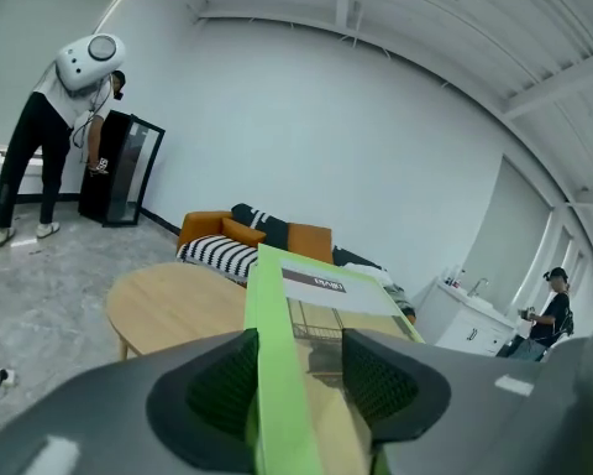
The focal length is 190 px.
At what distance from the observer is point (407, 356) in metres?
0.05

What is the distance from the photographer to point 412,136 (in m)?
1.48

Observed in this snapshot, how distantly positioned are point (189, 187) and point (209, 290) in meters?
1.61

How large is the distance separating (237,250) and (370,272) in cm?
97.9

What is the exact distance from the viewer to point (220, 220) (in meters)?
1.47

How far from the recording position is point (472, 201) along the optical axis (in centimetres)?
145.6

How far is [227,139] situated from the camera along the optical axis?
1.72m

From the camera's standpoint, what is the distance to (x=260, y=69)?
157.1 centimetres

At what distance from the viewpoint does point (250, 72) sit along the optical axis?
158.7 centimetres

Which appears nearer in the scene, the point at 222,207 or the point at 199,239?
the point at 199,239

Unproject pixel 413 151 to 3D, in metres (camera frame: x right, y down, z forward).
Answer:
(1.094, -0.815, 1.500)

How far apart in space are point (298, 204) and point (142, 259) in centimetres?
142.1

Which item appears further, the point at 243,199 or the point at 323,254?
the point at 243,199

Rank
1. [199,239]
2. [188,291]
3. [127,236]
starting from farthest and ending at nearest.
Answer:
[127,236] > [199,239] > [188,291]

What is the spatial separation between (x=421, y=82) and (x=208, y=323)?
2.58 metres

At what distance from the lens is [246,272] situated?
113.3cm

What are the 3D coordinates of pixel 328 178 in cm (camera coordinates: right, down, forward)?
(28.4, -53.4, 164.2)

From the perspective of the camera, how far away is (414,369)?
4.8 centimetres

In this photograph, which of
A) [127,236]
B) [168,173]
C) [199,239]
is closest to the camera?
[199,239]

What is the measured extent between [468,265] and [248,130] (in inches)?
104.31

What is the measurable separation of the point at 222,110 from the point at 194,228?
1356 millimetres

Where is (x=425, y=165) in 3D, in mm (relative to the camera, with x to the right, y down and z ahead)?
(1220, -691, 1498)
